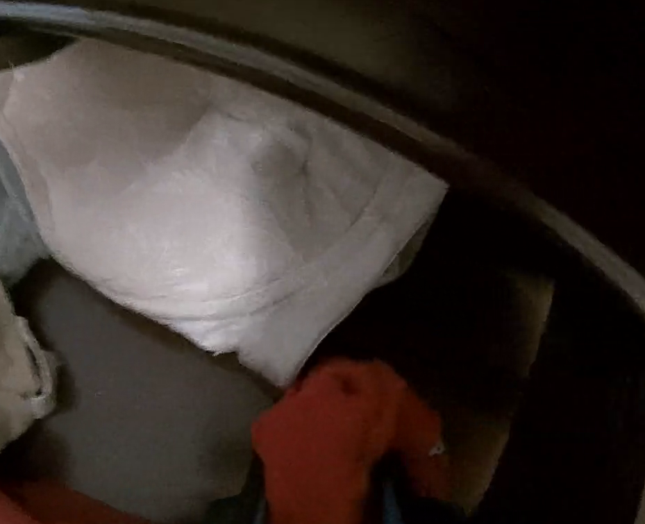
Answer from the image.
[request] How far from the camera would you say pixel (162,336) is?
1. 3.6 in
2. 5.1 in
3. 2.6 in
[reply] 2
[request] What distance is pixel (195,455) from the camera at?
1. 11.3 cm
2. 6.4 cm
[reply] 1
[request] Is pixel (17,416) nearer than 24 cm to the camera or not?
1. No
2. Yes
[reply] 2
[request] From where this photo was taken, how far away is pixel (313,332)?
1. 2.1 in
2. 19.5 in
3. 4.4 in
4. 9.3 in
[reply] 3
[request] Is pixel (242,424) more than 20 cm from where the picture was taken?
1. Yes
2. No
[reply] 2
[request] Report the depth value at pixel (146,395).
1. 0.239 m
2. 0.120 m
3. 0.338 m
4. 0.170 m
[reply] 2
